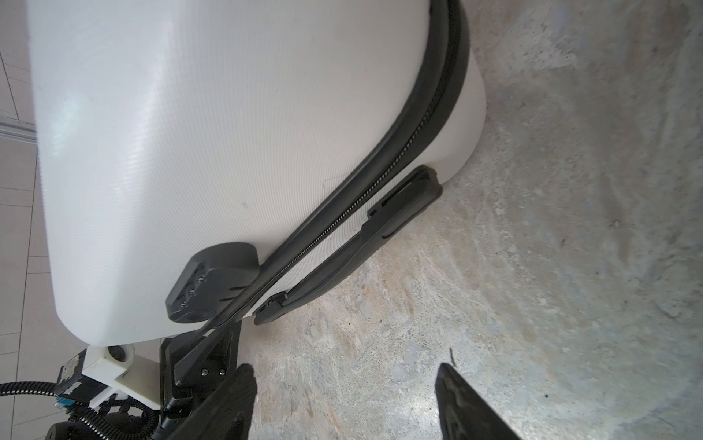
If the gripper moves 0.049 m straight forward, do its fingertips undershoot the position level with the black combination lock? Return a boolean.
False
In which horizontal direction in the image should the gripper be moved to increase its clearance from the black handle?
Left.
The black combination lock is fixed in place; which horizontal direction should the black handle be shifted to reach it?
Left.
